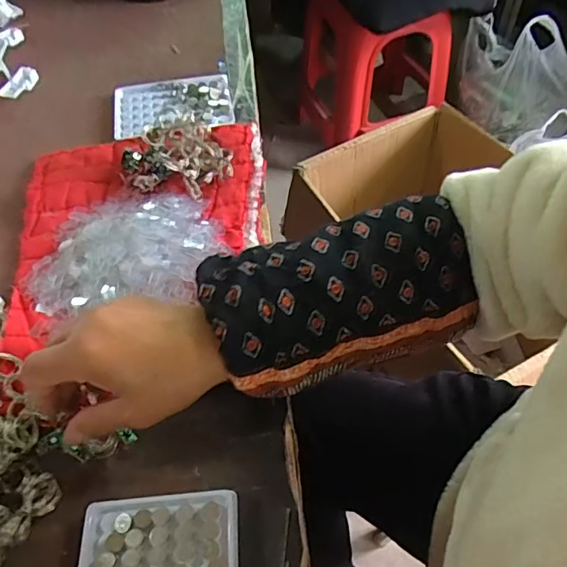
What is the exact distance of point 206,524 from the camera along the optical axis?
0.31 m

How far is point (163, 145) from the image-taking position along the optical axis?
0.50 meters

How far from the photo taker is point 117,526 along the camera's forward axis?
309 millimetres

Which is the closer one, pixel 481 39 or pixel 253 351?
pixel 253 351

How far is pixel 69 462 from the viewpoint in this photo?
0.35 m

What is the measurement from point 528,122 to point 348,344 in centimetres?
144.1

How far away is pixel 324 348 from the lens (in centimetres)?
30.0

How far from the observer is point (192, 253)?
0.45m

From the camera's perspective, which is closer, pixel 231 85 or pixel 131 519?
pixel 131 519

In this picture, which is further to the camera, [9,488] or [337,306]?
[9,488]

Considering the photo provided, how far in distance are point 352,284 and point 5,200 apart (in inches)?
15.75

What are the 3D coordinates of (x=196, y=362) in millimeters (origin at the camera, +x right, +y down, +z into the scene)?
(-51, 47, 294)

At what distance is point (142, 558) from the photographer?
0.30 meters

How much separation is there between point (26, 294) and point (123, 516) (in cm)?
22.0

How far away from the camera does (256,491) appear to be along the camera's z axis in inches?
12.93

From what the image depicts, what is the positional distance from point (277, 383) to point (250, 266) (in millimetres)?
74

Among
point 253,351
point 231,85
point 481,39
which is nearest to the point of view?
point 253,351

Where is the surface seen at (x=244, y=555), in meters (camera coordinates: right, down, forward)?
(-0.025, 0.173, 0.304)

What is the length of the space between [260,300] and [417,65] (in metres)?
1.48

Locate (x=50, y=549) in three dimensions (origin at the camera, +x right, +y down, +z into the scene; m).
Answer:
(-0.153, 0.175, 0.321)

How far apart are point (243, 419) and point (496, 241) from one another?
217mm

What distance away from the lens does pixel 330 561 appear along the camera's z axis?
2.290ft

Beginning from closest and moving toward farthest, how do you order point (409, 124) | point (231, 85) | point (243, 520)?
point (243, 520), point (231, 85), point (409, 124)
